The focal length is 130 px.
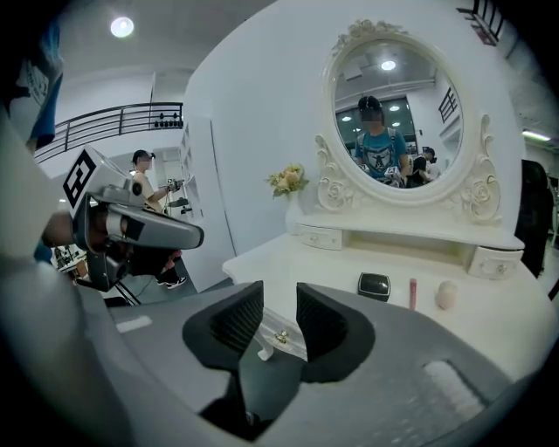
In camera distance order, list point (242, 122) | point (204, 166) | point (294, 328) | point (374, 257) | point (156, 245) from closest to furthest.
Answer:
1. point (156, 245)
2. point (294, 328)
3. point (374, 257)
4. point (242, 122)
5. point (204, 166)

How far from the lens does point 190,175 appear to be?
1333 millimetres

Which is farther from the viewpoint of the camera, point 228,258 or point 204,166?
point 228,258

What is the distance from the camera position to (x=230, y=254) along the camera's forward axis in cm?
156.2

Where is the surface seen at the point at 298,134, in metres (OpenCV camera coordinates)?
(0.091, -0.407, 0.554)

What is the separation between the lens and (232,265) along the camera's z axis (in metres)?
0.42

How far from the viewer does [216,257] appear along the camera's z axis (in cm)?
145.7

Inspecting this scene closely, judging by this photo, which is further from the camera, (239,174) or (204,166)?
(204,166)

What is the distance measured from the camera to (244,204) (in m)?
1.09

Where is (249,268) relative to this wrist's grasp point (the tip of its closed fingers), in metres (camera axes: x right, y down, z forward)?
(-0.086, 0.099, 0.290)

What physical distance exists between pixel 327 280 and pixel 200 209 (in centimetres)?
143.3

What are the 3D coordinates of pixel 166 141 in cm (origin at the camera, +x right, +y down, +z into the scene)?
(-281.4, -196.3, 240.6)

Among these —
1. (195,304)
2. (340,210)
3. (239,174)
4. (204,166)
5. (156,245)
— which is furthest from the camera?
(204,166)

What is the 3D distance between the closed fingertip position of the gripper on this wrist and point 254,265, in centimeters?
32.6

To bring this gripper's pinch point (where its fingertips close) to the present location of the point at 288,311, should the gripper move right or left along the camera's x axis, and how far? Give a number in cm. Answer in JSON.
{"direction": "right", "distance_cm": 2.6}

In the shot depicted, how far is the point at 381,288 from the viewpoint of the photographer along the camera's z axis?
205 millimetres

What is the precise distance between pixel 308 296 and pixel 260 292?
0.129 feet

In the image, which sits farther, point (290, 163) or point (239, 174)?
point (239, 174)

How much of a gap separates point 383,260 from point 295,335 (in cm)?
30.5

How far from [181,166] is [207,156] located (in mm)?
946

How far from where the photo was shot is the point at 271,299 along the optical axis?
262mm

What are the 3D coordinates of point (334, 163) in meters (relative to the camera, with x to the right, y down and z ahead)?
(0.210, -0.213, 0.451)

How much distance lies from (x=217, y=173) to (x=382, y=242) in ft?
5.04

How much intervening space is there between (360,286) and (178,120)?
4.35m

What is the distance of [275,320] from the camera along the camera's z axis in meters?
0.22

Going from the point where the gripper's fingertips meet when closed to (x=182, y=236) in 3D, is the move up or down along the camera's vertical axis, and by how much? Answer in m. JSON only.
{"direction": "up", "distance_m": 0.037}

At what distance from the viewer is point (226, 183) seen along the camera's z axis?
48.81 inches
